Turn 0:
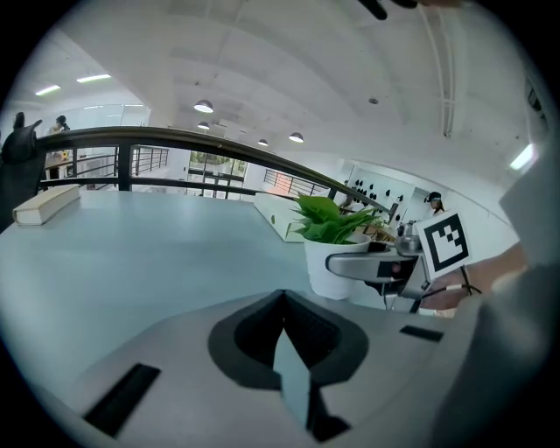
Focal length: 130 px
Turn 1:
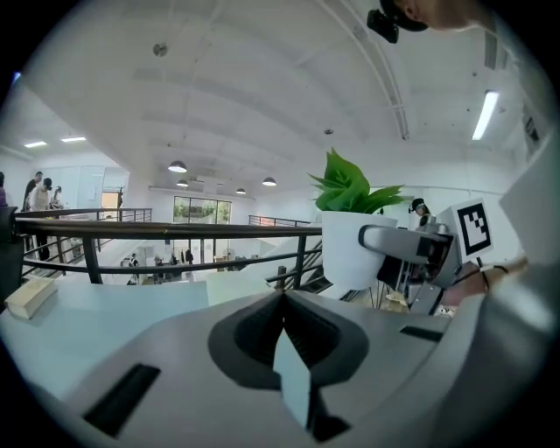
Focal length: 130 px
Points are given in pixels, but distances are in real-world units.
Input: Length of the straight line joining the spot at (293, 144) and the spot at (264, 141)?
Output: Between the spot at (293, 144) and the spot at (264, 141), the distance is 0.95 meters.
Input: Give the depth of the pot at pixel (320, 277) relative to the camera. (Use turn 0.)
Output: The camera sees the pot at pixel (320, 277) at a depth of 0.18 meters.
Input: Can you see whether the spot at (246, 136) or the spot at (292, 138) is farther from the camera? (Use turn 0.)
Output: Ranking the spot at (246, 136) and the spot at (292, 138) by depth, the farther comes out as the spot at (246, 136).
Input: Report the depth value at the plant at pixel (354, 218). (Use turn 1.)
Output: The plant at pixel (354, 218) sits 0.13 meters from the camera.
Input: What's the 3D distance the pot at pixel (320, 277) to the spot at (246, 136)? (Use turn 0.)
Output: The real-world distance between the pot at pixel (320, 277) and the spot at (246, 136) is approximately 7.10 meters.
